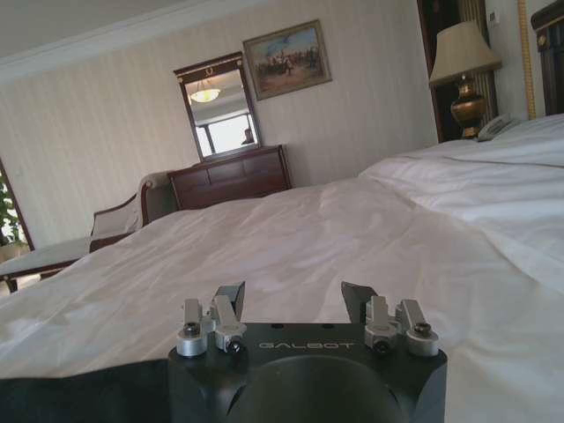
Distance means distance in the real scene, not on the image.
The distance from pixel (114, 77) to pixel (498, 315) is 4.2 meters.
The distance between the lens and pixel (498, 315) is 0.4 meters.
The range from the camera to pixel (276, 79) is 3.5 meters.
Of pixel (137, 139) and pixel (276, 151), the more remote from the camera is pixel (137, 139).
